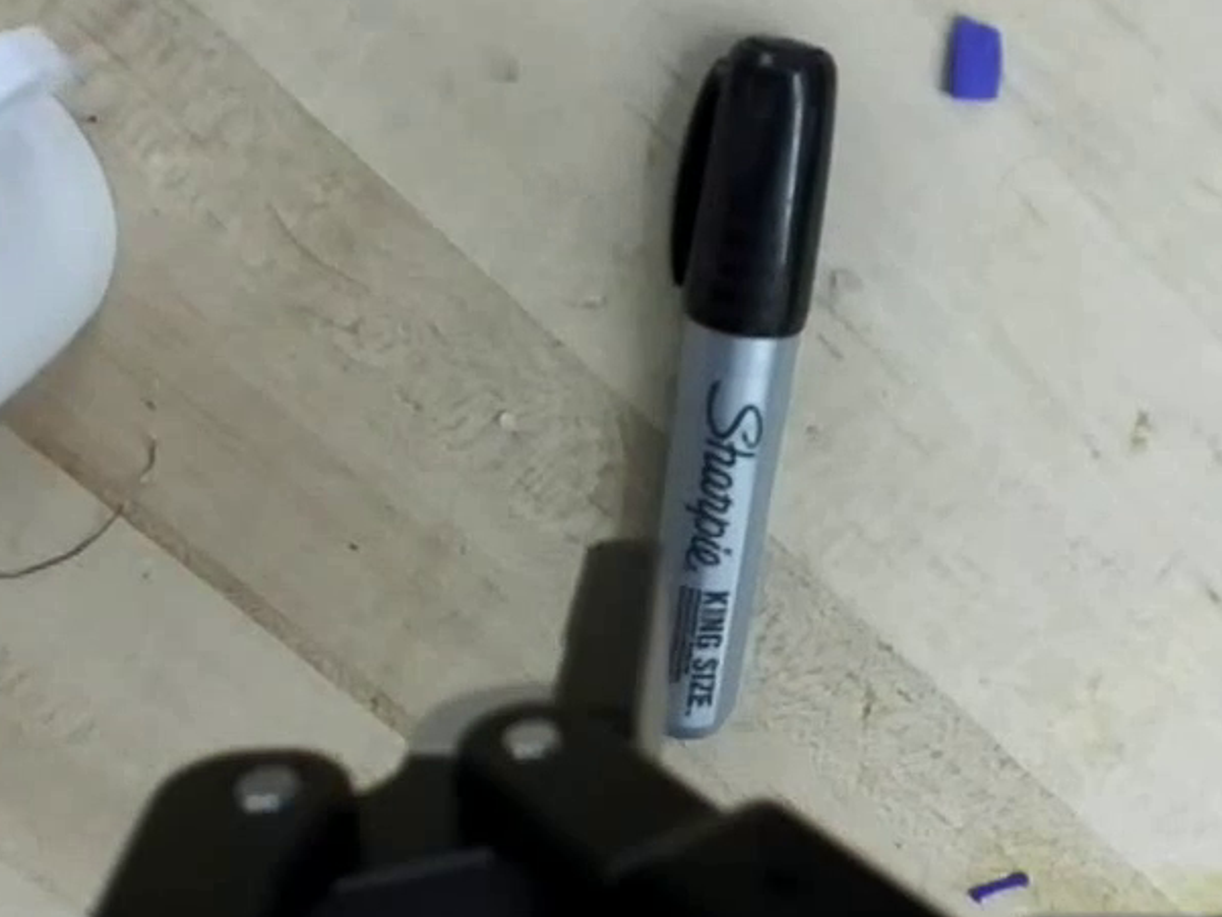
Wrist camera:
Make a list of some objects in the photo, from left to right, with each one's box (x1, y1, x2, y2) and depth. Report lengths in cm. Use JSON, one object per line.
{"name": "black Sharpie marker", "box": [647, 37, 836, 738], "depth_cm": 25.7}
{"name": "small blue piece", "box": [945, 14, 1002, 102], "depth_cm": 26.5}

